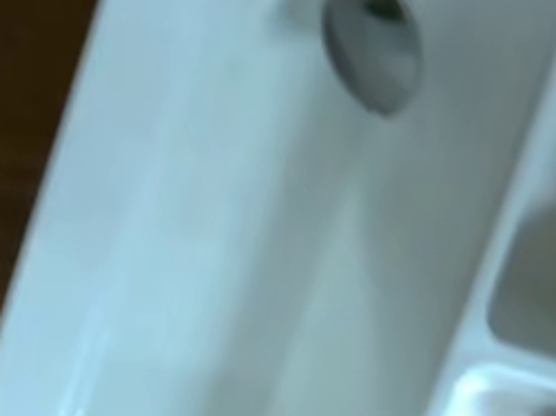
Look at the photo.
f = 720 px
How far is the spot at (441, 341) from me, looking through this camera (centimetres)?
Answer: 16.0
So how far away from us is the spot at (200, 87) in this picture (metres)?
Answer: 0.183
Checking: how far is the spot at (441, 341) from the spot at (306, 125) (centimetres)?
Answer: 6.6
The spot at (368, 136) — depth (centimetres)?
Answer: 19.5
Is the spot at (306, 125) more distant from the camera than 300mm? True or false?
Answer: False.
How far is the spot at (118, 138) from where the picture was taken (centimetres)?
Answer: 12.9
